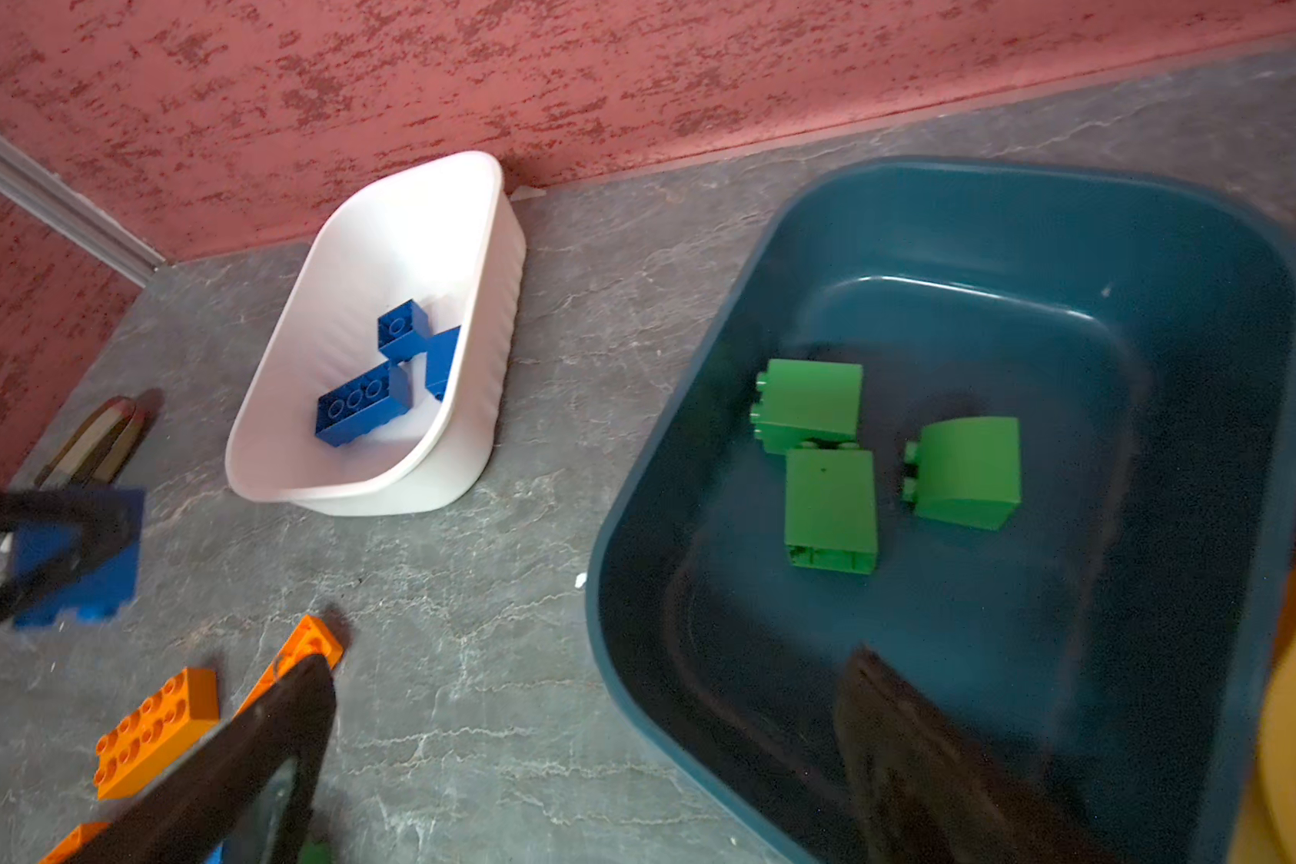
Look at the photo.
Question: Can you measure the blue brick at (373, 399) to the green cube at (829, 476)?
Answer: About 11.0 inches.

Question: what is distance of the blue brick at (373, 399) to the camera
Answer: About 13.8 inches.

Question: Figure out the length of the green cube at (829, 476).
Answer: About 1.9 inches.

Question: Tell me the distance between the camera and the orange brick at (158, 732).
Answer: About 11.4 inches.

